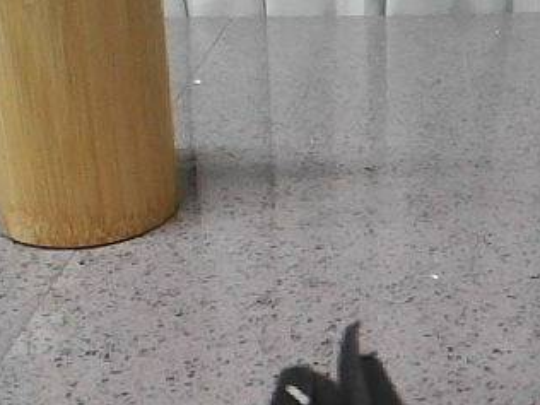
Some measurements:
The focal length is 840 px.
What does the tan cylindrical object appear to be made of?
Bamboo or wood

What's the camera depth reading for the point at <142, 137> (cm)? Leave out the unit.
35.6

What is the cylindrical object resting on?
It is resting on a speckled grey stone-like surface.

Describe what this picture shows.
A tan cylinder with a wood-like grain stands at the left on a shiny speckled grey surface, with dark gripper tips at the bottom edge and a pale ridged backdrop behind.

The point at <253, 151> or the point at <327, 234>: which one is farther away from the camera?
point at <253, 151>

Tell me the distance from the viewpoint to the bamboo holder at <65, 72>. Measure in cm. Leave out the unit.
33.0

